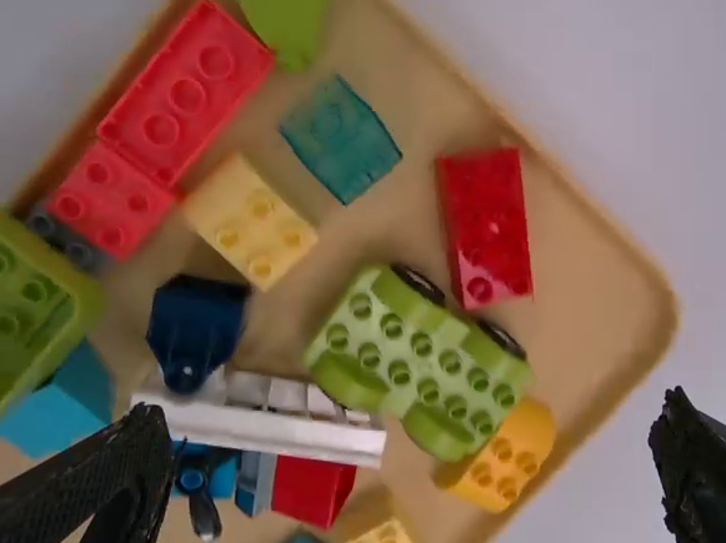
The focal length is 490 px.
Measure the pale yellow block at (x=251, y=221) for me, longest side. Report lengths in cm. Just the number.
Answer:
4.5
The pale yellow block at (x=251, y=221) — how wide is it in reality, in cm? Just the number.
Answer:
3.2
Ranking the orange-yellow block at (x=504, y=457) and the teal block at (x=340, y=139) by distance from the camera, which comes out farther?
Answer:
orange-yellow block
